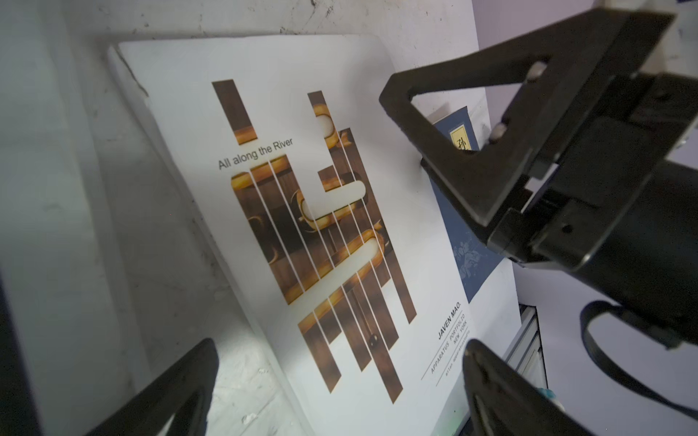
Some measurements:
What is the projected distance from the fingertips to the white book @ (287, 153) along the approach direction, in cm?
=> Estimated 7.9 cm.
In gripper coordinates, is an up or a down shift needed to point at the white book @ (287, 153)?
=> You'd move up.
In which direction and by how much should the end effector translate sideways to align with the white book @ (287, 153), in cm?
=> Should be 3.2 cm left.
